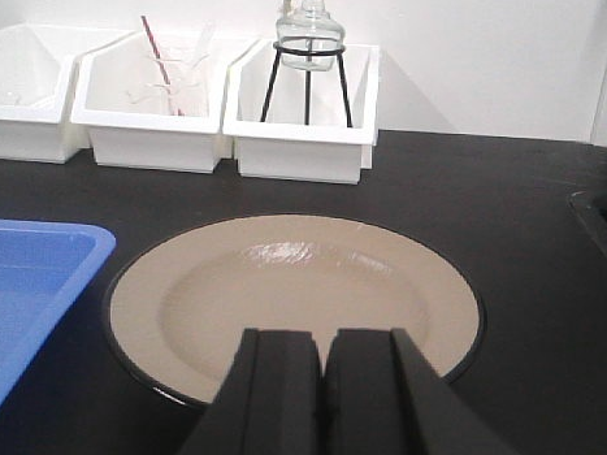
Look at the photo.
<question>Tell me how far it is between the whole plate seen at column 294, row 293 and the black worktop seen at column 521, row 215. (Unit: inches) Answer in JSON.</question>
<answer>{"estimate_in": 11.5}</answer>
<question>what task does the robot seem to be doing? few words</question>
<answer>Reaching toward a beige oval dish</answer>
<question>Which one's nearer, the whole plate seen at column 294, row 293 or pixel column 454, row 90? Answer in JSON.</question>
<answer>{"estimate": "whole plate seen at column 294, row 293"}</answer>
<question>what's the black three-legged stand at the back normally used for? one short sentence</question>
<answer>It holds glassware up off the bench.</answer>
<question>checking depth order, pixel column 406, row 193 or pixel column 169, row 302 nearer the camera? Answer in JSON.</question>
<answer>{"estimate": "pixel column 169, row 302"}</answer>
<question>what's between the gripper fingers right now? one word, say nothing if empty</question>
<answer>Nothing</answer>
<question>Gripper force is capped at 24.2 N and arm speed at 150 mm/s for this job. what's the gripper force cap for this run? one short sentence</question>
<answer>The gripper force cap is 24.2 N.</answer>
